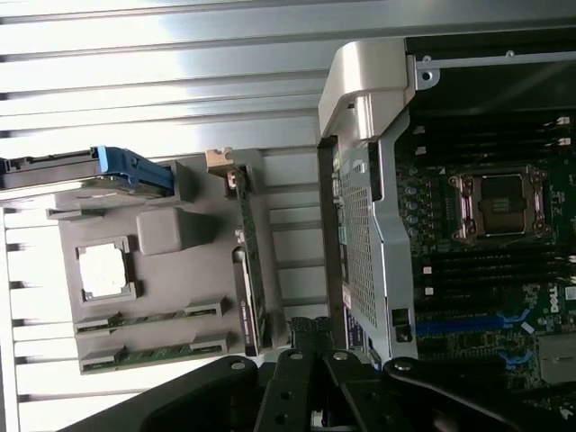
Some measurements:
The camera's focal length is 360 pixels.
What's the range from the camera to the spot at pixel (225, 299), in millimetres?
I'd say 362 millimetres.

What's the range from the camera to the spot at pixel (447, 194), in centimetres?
It's about 35.5 centimetres away.

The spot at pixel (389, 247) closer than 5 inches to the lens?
no

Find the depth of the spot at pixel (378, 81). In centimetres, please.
I'd say 20.5 centimetres.

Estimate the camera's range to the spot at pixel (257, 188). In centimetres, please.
It's about 36.6 centimetres away.

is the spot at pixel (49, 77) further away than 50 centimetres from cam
no

